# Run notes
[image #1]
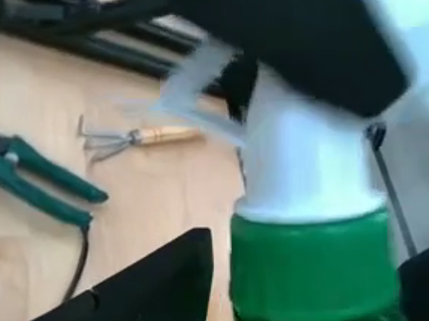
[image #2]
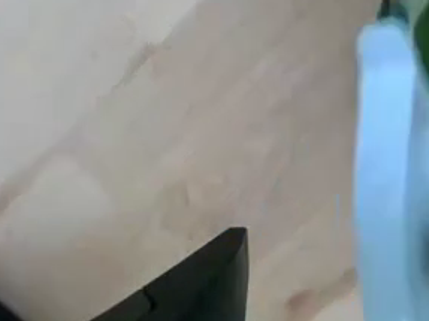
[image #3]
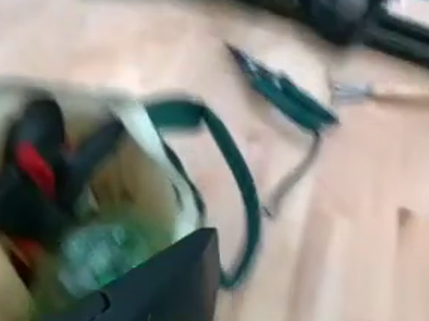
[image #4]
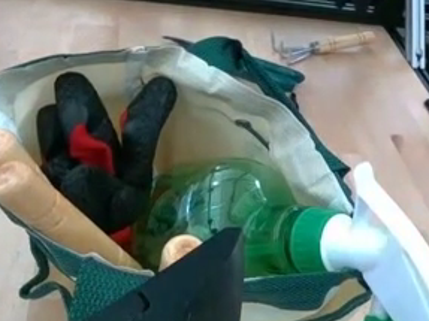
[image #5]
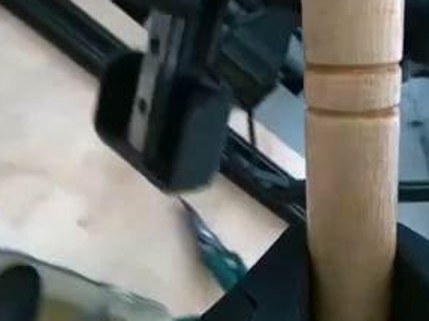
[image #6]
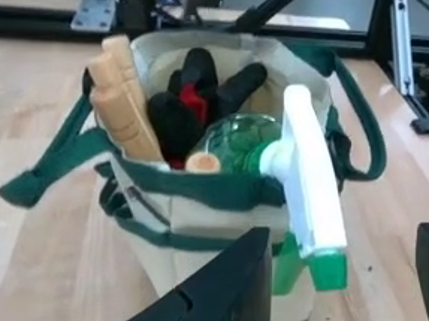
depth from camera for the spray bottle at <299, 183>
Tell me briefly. Estimated at 19.3 centimetres.
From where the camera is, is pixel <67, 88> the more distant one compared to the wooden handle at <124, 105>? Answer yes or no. Yes
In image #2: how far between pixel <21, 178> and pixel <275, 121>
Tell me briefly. Approximately 17.2 centimetres.
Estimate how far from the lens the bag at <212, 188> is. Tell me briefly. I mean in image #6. Close to 23.0 centimetres.
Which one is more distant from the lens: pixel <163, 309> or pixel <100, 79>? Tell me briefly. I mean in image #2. Pixel <100, 79>, by depth.
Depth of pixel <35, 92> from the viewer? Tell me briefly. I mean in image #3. 32.5 centimetres or so.
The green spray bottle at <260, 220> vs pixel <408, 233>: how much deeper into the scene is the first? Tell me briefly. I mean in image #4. Something like 5.4 centimetres.
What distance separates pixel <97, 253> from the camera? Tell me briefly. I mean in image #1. That's 43.0 centimetres.
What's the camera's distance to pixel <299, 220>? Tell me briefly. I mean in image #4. I'd estimate 21.8 centimetres.
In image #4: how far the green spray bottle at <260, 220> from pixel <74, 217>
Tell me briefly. Roughly 8.3 centimetres in a straight line.
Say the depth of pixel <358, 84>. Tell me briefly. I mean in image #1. The depth is 7.3 centimetres.
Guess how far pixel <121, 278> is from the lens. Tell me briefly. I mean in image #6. It's 36.4 centimetres away.
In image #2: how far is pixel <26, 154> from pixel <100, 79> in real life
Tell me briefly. Around 7.3 centimetres, point to point.
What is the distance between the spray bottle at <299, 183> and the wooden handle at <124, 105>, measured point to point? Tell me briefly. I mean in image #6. 9.8 centimetres or so.
